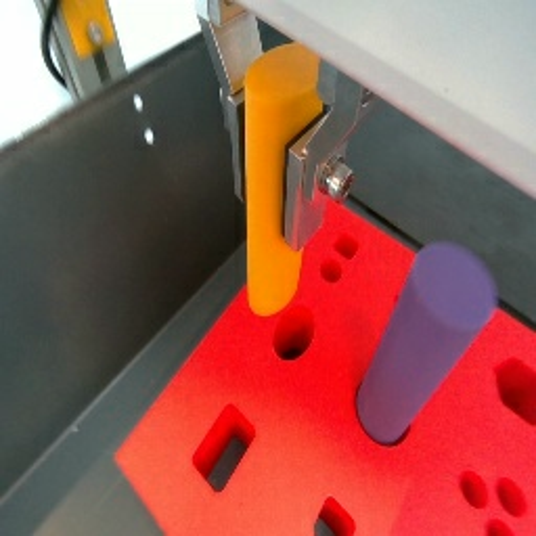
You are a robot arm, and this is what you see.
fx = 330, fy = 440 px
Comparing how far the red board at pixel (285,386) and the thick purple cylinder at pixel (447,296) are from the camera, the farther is the red board.
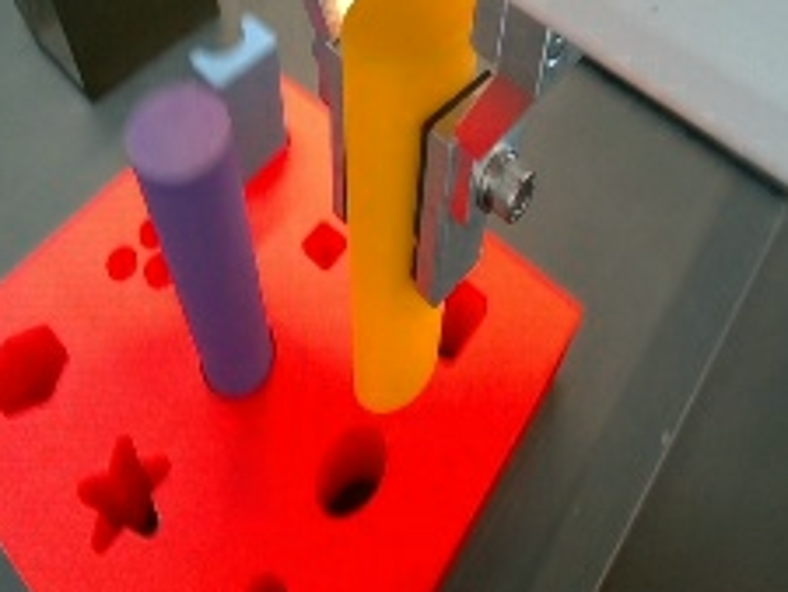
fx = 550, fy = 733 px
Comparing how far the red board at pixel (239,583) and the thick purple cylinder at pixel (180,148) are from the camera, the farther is the red board.
